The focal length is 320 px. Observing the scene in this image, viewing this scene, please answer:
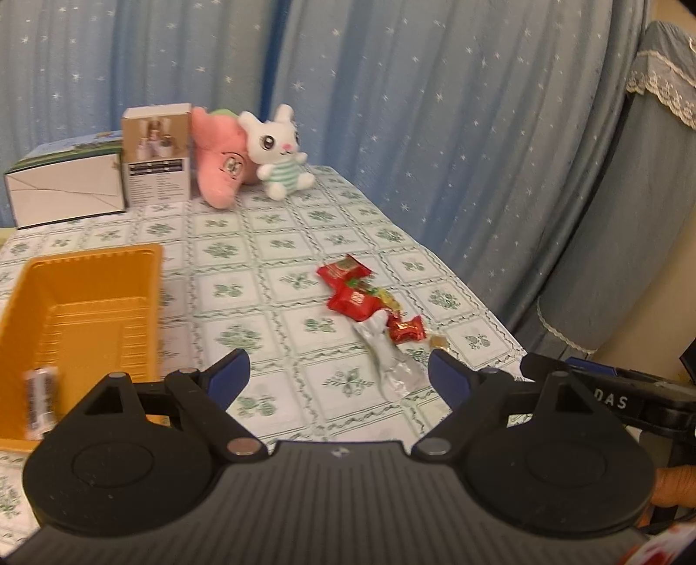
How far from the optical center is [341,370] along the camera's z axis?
35.6cm

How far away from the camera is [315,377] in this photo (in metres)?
0.342

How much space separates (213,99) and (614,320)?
154.0cm

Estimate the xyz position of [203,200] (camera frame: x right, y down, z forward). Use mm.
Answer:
(-277, -152, 610)

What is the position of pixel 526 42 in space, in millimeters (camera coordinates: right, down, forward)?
(592, -738, 703)

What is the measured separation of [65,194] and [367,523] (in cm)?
69.0

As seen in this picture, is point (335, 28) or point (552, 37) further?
point (552, 37)

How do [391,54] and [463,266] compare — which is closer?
[391,54]

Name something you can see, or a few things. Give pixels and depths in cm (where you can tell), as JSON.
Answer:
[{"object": "silver-wrapped snack", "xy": [40, 398]}, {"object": "brown carton", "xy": [157, 157], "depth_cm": 51.6}, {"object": "orange tray", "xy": [26, 278]}, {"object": "silver wrapper", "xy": [385, 357], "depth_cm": 37.8}, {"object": "white bunny plush", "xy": [279, 152], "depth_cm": 59.9}, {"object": "pink plush", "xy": [220, 170], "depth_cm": 57.9}]

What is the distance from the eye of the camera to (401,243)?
1.965 ft

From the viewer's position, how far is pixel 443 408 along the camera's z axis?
331 mm

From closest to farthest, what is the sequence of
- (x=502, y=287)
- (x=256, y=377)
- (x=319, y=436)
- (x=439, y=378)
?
(x=439, y=378) < (x=319, y=436) < (x=256, y=377) < (x=502, y=287)

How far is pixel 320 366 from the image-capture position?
35.4cm

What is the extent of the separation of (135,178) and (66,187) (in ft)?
0.491

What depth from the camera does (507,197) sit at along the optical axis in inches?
42.68

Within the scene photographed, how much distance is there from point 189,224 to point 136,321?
238 millimetres

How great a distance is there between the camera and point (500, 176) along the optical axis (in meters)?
1.048

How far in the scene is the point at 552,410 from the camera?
0.216 ft
